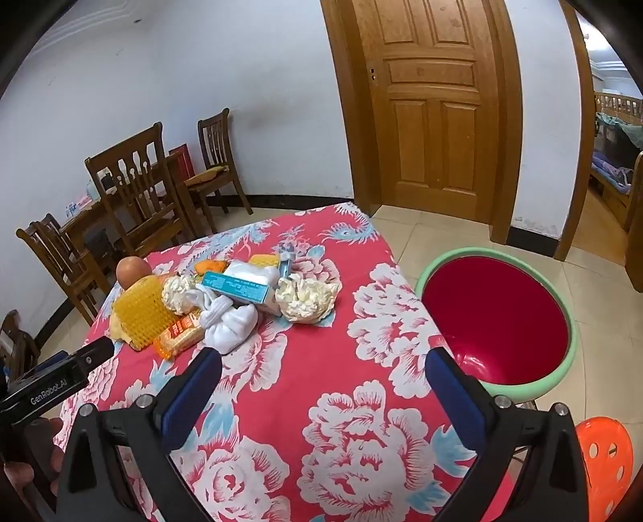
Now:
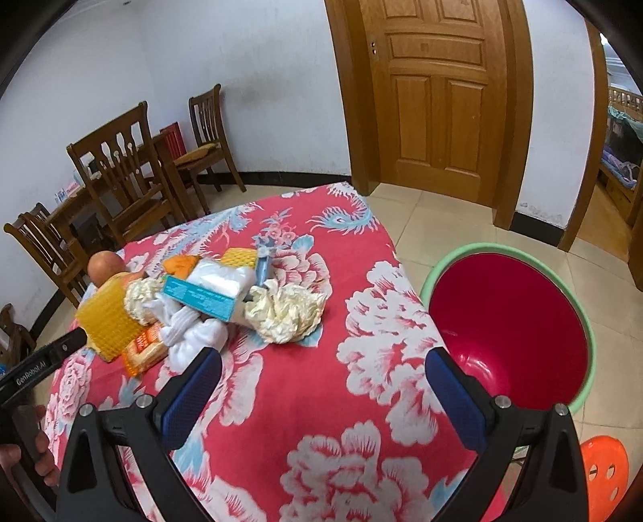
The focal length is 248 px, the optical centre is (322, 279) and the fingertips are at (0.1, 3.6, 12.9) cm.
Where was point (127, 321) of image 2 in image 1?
[162, 312]
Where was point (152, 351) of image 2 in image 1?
[186, 336]
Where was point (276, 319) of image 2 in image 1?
[300, 301]
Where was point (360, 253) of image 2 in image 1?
[364, 257]
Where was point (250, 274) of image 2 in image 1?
[275, 271]
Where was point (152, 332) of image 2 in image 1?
[187, 320]
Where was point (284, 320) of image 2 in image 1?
[307, 302]
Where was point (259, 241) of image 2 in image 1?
[280, 248]
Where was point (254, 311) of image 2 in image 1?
[283, 294]
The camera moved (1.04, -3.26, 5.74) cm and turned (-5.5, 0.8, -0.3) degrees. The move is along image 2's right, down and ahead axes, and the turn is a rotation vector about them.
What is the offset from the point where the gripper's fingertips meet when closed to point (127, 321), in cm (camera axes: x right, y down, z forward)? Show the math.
Match in image 1: (162, 312)
Lens distortion: too large to triangulate
Estimated depth ≈ 22.1 cm
Right of the camera ≈ -22.7 cm
Down from the camera ≈ 4.9 cm
Offset = (right, down, depth) - fingertips = (-22.7, 4.9, 22.1) - (0.1, 3.6, 12.9) = (-22.8, 1.3, 9.2) cm
If I closed now, would that point be between the fingertips? no
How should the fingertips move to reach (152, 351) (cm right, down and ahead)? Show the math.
Match in image 1: (186, 336)
Lens distortion: too large to triangulate
Estimated depth ≈ 20.1 cm
Right of the camera ≈ -17.3 cm
Down from the camera ≈ 7.4 cm
Offset = (right, down, depth) - fingertips = (-17.3, 7.4, 20.1) - (0.1, 3.6, 12.9) = (-17.4, 3.8, 7.2) cm
If I closed now, would that point be between the fingertips? no
